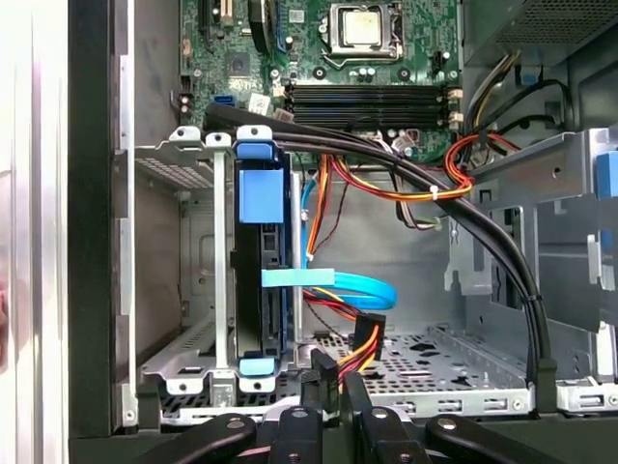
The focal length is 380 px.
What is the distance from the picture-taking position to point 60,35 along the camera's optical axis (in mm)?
340

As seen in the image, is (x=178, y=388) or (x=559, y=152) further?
(x=559, y=152)

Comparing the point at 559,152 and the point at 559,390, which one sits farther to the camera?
the point at 559,152

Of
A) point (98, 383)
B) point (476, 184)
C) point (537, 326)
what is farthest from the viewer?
point (476, 184)

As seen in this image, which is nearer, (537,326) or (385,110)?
(537,326)

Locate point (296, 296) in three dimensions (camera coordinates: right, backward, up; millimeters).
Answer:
(-7, -198, -31)

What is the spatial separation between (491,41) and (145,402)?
13.75 inches

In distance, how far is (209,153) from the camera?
0.650 ft

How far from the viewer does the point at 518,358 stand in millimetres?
259

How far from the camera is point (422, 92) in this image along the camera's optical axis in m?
0.330

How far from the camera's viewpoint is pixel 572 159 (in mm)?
204

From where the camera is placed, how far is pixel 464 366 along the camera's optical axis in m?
0.246

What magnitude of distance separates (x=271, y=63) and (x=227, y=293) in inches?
8.93

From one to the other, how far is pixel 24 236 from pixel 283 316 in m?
0.280

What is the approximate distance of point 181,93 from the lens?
0.319m

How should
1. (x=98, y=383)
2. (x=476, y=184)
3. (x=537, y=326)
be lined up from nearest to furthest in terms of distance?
1. (x=98, y=383)
2. (x=537, y=326)
3. (x=476, y=184)

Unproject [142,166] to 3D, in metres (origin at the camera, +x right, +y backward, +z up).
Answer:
(-0.099, -0.225, 0.041)

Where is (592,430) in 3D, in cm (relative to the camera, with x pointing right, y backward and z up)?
(13.1, -17.5, -9.0)

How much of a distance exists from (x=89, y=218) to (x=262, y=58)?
227 millimetres

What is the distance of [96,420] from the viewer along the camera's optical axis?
16.6 cm

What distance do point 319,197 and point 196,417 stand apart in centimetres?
15.9

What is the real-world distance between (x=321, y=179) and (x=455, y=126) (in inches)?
5.75

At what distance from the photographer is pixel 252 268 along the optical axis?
19.0 centimetres
